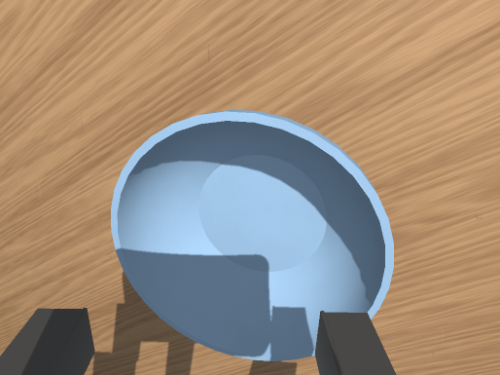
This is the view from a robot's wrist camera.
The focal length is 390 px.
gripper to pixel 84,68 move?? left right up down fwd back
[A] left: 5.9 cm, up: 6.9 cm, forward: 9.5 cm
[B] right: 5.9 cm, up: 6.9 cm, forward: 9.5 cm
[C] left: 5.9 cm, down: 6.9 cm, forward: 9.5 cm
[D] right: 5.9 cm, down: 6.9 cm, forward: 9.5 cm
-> A
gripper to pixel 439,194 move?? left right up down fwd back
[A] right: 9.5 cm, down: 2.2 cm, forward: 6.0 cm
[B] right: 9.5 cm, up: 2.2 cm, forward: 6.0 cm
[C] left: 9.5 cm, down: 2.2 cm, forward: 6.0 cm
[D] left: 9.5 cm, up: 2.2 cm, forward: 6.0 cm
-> B
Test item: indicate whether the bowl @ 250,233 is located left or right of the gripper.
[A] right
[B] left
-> A
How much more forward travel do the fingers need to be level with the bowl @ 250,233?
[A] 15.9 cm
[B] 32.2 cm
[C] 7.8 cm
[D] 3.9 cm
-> C
